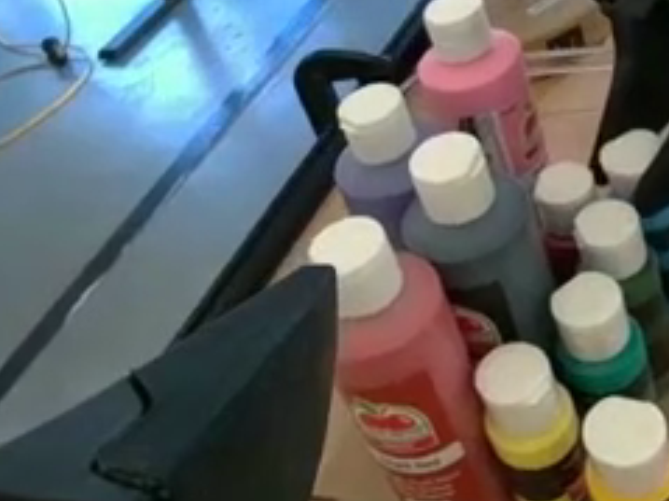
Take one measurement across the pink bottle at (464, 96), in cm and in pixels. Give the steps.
Physical span ≈ 5.0 cm
Opposite edges: (423, 106), (527, 82)
Span in the image = sqrt((527 - 423)^2 + (106 - 82)^2) = 107 px
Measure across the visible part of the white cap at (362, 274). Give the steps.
Physical span ≈ 3.2 cm
Opposite edges: (335, 224), (381, 308)
Span in the image = sqrt((381 - 335)^2 + (308 - 224)^2) = 96 px
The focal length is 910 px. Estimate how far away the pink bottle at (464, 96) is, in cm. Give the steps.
Distance = focal length * physical span / span in the image = 910 * 5.0 / 107 = 42.5 cm
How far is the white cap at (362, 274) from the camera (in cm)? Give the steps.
Distance = focal length * physical span / span in the image = 910 * 3.2 / 96 = 30.3 cm
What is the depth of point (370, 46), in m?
2.462
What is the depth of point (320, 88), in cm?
68.4
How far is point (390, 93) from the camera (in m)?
0.368
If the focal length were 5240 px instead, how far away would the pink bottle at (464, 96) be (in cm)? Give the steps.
Distance = focal length * physical span / span in the image = 5240 * 5.0 / 107 = 244.9 cm
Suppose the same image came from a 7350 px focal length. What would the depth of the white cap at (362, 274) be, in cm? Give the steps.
Distance = focal length * physical span / span in the image = 7350 * 3.2 / 96 = 245.0 cm
